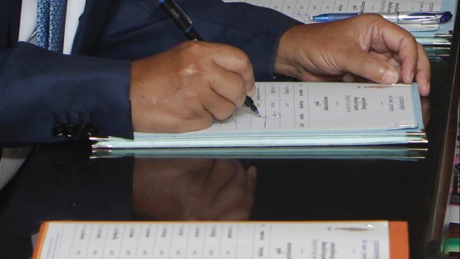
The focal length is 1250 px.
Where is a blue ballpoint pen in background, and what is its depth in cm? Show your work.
Position in the image: (392, 17)
Edge pixels: (311, 17), (451, 17)
Size in pixels = 451 - 311 = 140 px
Real size ≈ 14.2 cm
Depth = focal length · real size / size in pixels = 1250 · 14.2 / 140 = 126.8 cm
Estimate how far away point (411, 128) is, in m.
1.079
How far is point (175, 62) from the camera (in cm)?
110.6
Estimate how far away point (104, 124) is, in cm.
112.3
